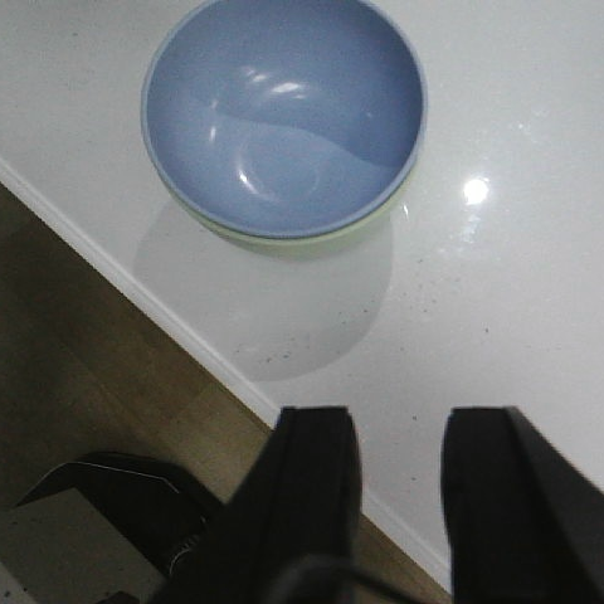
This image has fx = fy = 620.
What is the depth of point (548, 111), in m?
0.392
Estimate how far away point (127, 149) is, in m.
0.368
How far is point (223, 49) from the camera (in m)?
0.324
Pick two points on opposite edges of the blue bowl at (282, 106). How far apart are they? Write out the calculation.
Actual span ~ 13.2 cm
Opposite edges: (142, 120), (423, 120)
Span in pixels = 423 - 142 = 281 px
